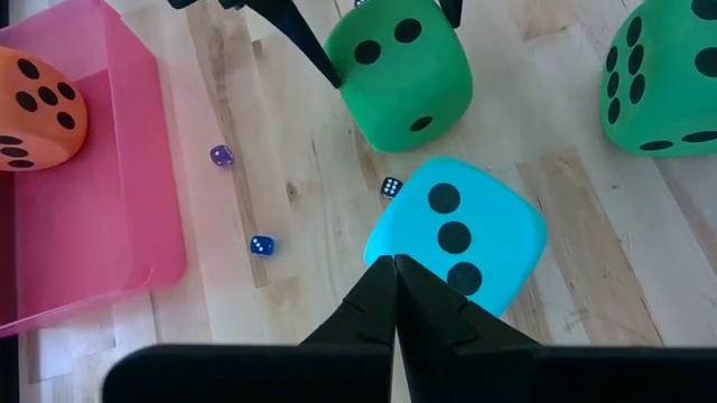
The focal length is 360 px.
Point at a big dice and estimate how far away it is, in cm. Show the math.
Location: (43, 111)
Opposite edges: (43, 62), (43, 168)
Apparent size = 168 - 62 = 106 px
Actual size ≈ 9.6 cm
Depth = focal length × actual size / apparent size = 360 × 9.6 / 106 = 32.6 cm
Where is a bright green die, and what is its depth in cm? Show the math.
Location: (397, 55)
Opposite edges: (344, 98), (458, 41)
Apparent size = √((458 - 344)² + (98 - 41)²) = 127 px
Actual size ≈ 7.5 cm
Depth = focal length × actual size / apparent size = 360 × 7.5 / 127 = 21.3 cm
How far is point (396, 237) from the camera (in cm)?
19.3
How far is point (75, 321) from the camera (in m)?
0.312
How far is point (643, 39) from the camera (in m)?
0.207
